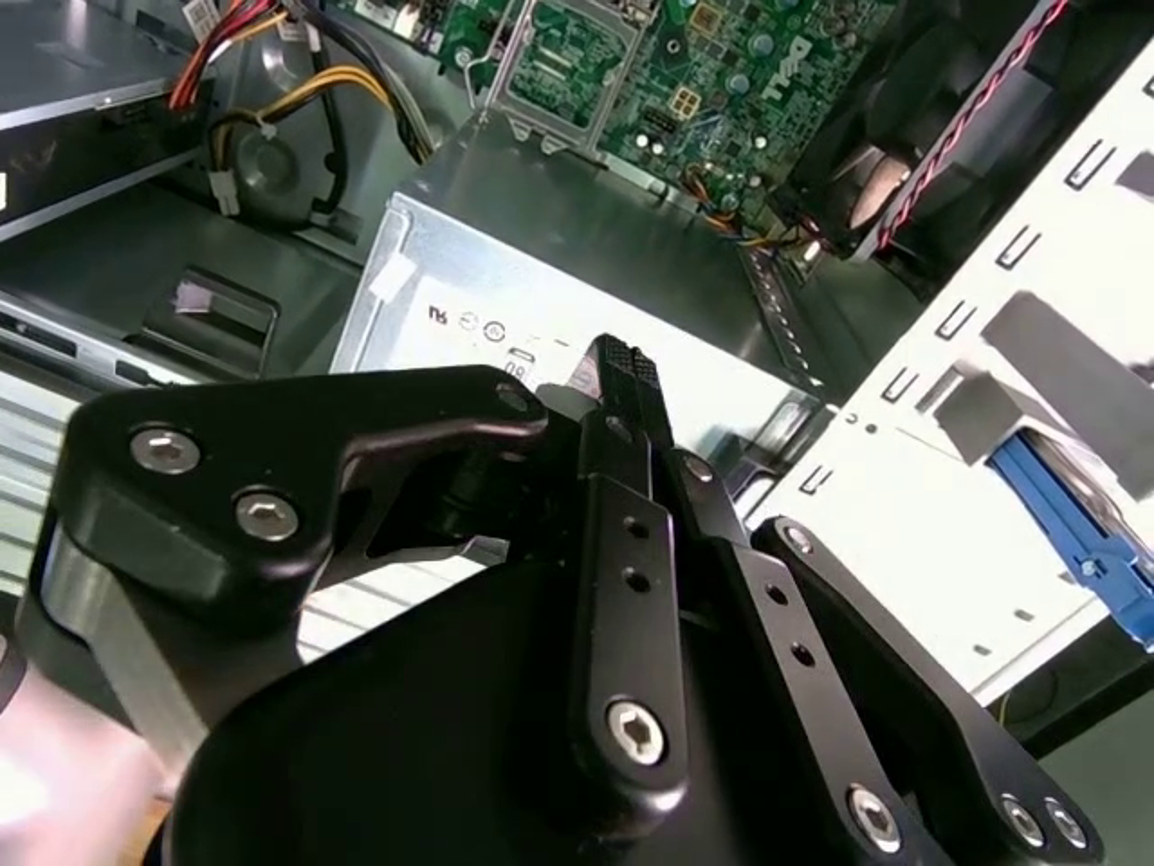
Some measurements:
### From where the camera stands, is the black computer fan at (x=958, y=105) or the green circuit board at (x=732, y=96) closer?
The black computer fan.

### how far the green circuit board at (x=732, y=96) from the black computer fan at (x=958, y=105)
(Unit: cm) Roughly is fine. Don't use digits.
Thirteen centimetres.

